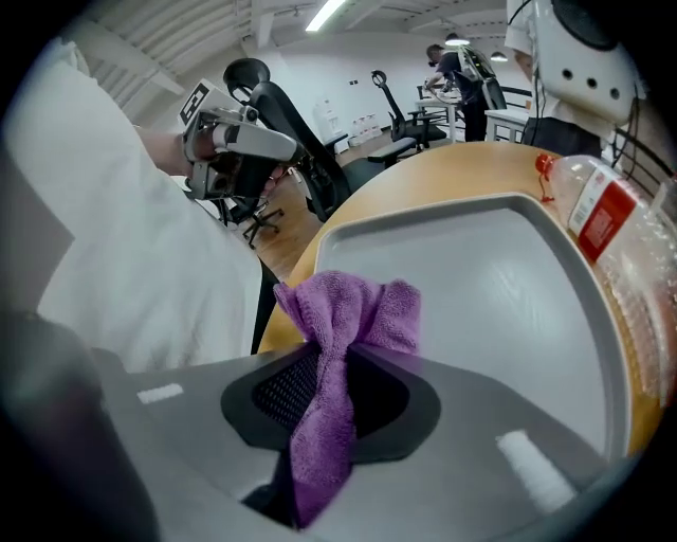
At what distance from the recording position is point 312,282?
0.355 feet

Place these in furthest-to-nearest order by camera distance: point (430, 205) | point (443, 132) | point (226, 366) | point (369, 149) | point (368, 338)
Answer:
point (369, 149) > point (443, 132) > point (430, 205) > point (368, 338) > point (226, 366)

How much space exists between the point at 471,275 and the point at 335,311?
114mm

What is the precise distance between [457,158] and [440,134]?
171.4 centimetres

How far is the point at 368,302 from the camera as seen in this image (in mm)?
111

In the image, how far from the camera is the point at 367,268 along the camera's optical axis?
0.148 m

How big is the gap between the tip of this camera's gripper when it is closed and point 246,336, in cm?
11.3

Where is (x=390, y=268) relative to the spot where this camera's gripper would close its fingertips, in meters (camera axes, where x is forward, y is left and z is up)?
(0.033, -0.056, 0.051)

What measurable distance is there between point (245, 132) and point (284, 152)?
0.157ft

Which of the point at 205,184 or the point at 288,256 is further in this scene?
the point at 288,256

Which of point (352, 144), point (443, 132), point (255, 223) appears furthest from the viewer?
point (352, 144)

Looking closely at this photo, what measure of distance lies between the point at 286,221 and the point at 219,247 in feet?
6.098

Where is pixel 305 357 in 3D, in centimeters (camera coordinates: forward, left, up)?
(8.6, 1.9, -5.4)

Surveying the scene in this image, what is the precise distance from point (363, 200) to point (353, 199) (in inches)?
0.74

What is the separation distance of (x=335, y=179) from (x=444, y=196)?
0.514m

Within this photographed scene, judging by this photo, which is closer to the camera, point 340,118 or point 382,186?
point 382,186

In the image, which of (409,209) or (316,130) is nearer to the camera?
(409,209)

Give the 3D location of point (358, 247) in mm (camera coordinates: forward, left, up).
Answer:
(166, -23, 20)

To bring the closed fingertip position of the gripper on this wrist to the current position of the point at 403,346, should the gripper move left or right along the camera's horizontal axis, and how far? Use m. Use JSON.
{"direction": "right", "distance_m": 0.055}

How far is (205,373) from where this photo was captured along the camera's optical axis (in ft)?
0.166

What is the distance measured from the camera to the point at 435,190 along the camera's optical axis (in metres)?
0.208

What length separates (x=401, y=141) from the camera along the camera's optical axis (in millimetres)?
549

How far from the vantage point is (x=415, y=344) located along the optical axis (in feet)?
0.332

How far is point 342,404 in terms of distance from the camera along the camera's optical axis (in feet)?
0.299

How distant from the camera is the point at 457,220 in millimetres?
142

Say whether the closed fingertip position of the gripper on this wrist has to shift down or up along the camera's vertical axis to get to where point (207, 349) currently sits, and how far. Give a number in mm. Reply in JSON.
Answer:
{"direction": "down", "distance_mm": 29}

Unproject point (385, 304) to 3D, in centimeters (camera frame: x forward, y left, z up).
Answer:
(10.9, -3.5, -2.8)
